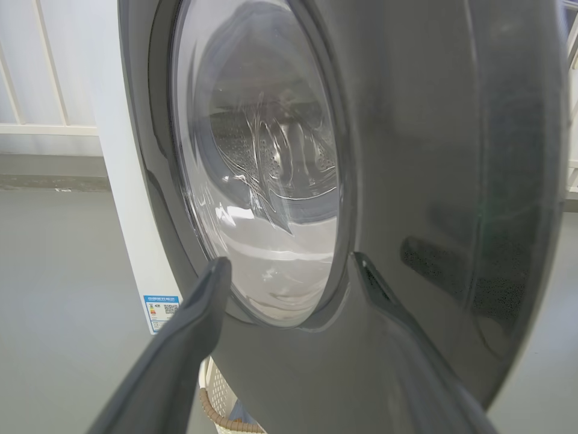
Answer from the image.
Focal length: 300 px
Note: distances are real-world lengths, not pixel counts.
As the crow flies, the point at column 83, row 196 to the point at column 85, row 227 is 26 cm.
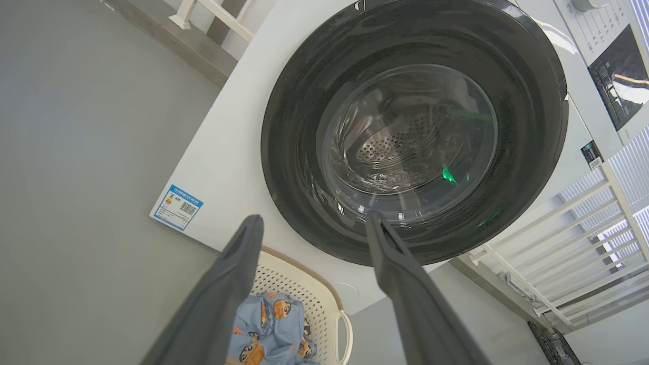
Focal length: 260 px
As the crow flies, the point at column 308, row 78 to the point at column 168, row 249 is 43 cm.
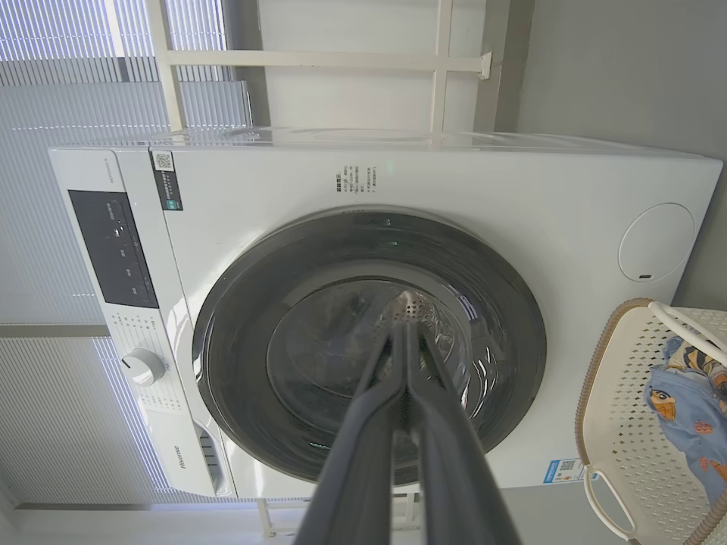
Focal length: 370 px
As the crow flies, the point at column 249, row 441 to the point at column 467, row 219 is 43 cm.
